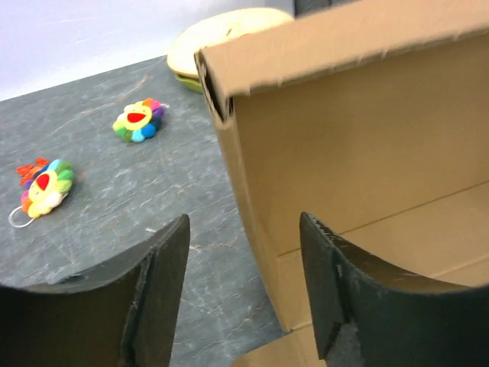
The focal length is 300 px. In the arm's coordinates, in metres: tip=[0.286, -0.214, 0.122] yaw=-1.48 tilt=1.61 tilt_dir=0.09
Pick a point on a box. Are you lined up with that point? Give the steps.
Box: at (348, 108)
Going straight down, the gripper lands at: (270, 303)
Error right in the image ~ 0.063 m
Error up in the image ~ 0.063 m
Image right, in the arm's axes = (cos(yaw), sin(yaw)) = (cos(-1.48), sin(-1.48)) = (0.091, -0.996)
Image up, in the arm's axes = (-sin(yaw), cos(yaw)) = (0.996, 0.091)
Move = error right * image right + error up * image up = 0.063 * (0.091, -0.996) + 0.063 * (0.996, 0.091) = (0.068, -0.057) m
Goal = tip + move = (0.286, -0.214) + (0.068, -0.057) = (0.354, -0.271) m
Length of the move = sqrt(0.068**2 + (-0.057)**2) = 0.089 m
Lined up (within 0.02 m)? 0.089 >= 0.02, so no
